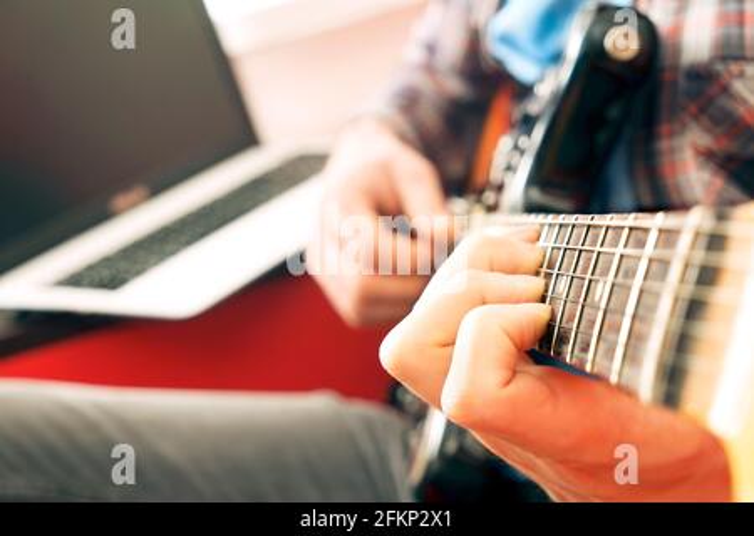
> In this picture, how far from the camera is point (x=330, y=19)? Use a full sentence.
From where the picture was taken, point (x=330, y=19) is about 111.6 cm away.
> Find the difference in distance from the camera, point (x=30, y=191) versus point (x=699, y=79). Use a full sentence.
Along the optical axis, point (x=30, y=191) is offset behind point (x=699, y=79) by 25.5 cm.
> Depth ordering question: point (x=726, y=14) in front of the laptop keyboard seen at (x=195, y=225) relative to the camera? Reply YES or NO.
YES.
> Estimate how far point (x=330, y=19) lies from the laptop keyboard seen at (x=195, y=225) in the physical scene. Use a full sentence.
The segment joining the laptop keyboard seen at (x=195, y=225) and point (x=330, y=19) has a length of 29.5 cm.
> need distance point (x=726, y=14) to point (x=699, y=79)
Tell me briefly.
From point (x=726, y=14) to point (x=699, y=79) it is 3.9 cm.
